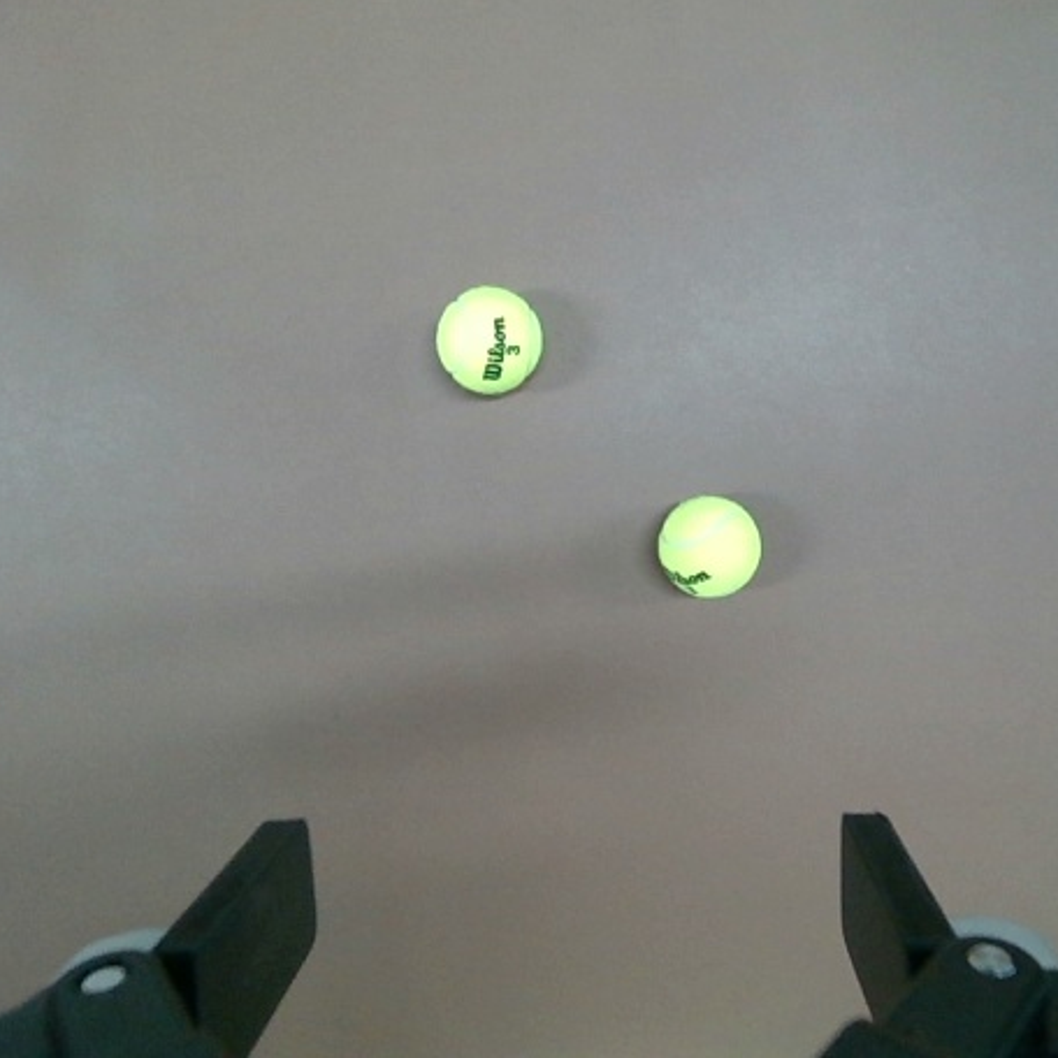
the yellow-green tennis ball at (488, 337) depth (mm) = 564
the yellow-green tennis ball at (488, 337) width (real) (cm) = 6.5
